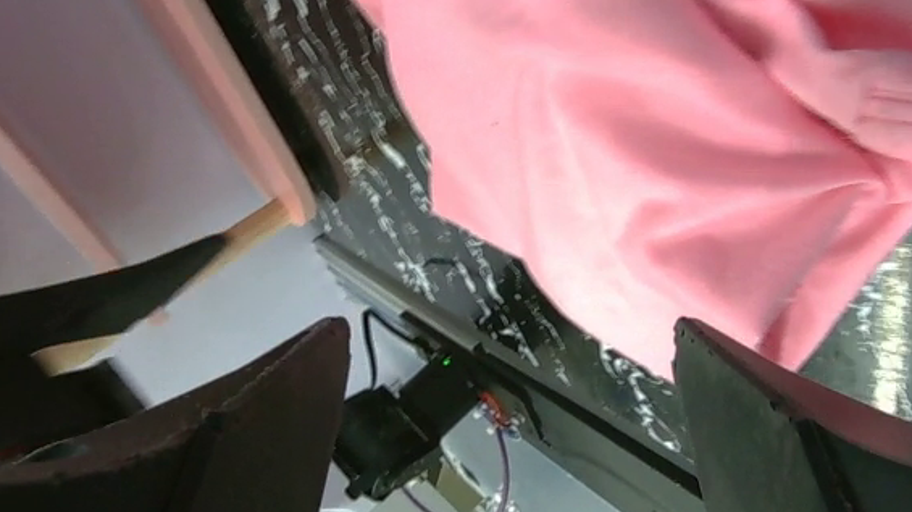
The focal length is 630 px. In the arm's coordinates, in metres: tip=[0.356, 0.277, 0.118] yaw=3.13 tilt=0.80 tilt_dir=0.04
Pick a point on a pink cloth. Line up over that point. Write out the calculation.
Pink cloth: at (696, 97)
Where the gripper would land: (692, 167)
Offset right in the image ≈ -0.006 m
Offset up in the image ≈ 0.019 m
Image right, in the arm's axes = (cos(yaw), sin(yaw)) = (cos(3.13), sin(3.13)) = (-1.000, 0.012)
Image up, in the arm's axes = (-sin(yaw), cos(yaw)) = (-0.012, -1.000)
Move = offset right × image right + offset up × image up = -0.006 × (-1.000, 0.012) + 0.019 × (-0.012, -1.000) = (0.006, -0.019) m
Goal = tip + move = (0.356, 0.277) + (0.006, -0.019) = (0.362, 0.258) m
Length of the move = √(0.006² + (-0.019)²) = 0.01992 m
Lined up to begin with (within 0.02 m)? 0.01992 < 0.02, so yes
